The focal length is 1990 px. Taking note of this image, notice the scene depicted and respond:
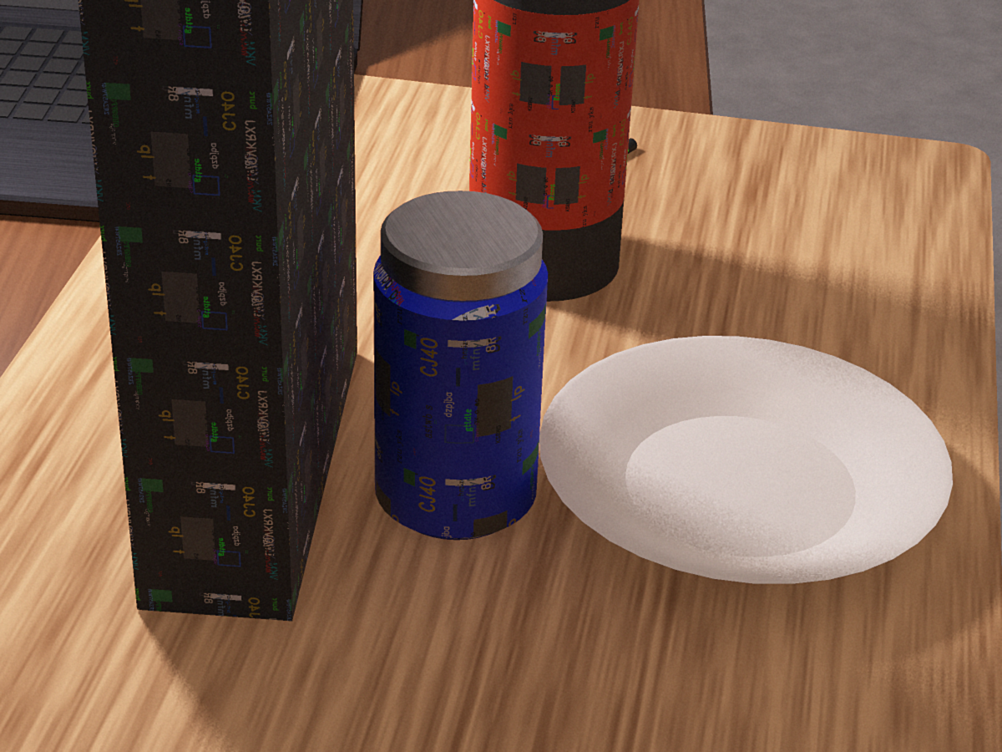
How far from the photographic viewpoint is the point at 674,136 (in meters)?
1.111

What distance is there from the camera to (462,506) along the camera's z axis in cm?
79.7

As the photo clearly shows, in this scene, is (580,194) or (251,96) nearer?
(251,96)

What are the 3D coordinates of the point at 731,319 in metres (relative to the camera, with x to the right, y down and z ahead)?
(0.111, -0.027, 0.958)

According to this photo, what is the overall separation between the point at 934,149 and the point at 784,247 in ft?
0.482

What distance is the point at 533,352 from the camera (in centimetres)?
77.5

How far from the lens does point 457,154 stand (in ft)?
3.562

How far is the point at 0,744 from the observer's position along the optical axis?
2.336 ft

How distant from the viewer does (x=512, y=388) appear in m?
0.773

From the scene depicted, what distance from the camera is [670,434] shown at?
0.873 m

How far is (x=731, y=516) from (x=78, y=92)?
0.483 meters

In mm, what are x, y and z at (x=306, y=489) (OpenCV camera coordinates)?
(-77, 44, 782)

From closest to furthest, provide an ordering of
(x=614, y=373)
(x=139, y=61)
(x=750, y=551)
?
(x=139, y=61), (x=750, y=551), (x=614, y=373)

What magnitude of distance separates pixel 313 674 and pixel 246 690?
1.01 inches

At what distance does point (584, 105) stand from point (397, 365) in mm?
199

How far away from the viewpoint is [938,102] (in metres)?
3.232

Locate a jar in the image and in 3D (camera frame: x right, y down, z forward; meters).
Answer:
(458,363), at (-0.016, -0.005, 0.757)
